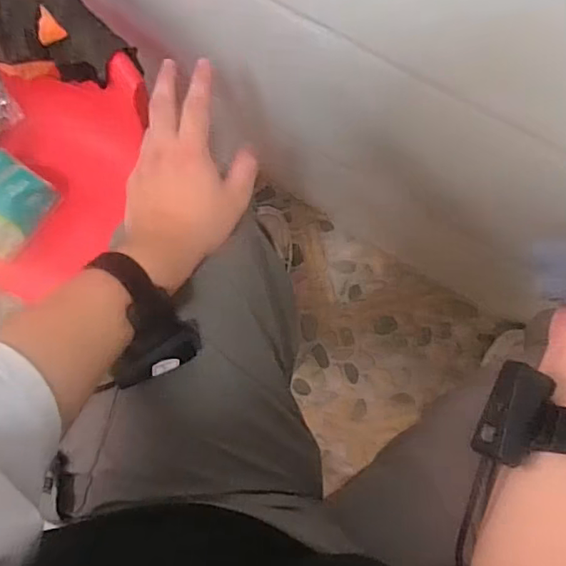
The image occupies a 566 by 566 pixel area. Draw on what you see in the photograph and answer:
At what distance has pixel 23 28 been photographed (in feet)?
1.750

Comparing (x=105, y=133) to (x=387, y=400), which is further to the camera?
(x=387, y=400)

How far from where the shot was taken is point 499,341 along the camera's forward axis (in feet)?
3.187

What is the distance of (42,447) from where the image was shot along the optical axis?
32.7 cm

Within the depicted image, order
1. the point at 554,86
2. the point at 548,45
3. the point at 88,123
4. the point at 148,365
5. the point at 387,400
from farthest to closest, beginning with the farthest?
1. the point at 387,400
2. the point at 88,123
3. the point at 148,365
4. the point at 554,86
5. the point at 548,45

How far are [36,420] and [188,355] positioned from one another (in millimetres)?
151

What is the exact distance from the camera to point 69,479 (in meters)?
0.478

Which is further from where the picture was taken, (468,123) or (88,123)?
(88,123)

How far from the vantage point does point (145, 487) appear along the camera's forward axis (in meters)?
0.449

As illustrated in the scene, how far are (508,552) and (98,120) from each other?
671 mm

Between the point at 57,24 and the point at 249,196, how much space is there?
10.46 inches

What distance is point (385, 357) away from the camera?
98.5 centimetres

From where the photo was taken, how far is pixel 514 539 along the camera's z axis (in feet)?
1.260

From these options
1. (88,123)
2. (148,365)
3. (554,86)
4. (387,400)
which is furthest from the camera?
(387,400)

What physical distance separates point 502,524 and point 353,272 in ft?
2.099

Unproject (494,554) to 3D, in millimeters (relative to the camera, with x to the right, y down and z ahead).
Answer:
(142, 184, 388)

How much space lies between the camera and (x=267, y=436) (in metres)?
0.517

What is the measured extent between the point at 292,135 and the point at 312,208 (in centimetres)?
30.7

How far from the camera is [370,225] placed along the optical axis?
1.019 m

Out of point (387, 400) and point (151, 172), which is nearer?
point (151, 172)

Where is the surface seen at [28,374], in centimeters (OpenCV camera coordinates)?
(-15.3, 5.5, 32.1)

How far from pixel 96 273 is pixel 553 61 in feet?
1.054

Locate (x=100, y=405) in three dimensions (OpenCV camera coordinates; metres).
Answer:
(-0.158, 0.105, 0.465)
